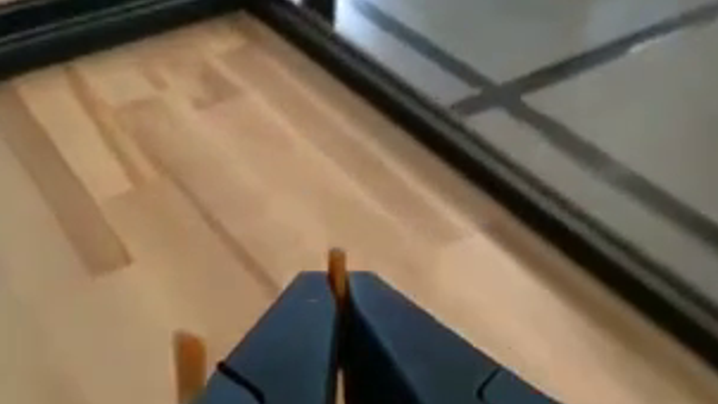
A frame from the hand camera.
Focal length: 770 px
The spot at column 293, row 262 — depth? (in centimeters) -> 39.0
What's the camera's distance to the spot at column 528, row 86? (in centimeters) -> 211.5
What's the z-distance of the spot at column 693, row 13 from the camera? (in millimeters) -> 2491
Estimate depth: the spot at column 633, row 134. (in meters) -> 1.973
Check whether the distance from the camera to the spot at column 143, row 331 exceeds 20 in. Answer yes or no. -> No.
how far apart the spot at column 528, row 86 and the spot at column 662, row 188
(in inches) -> 18.4
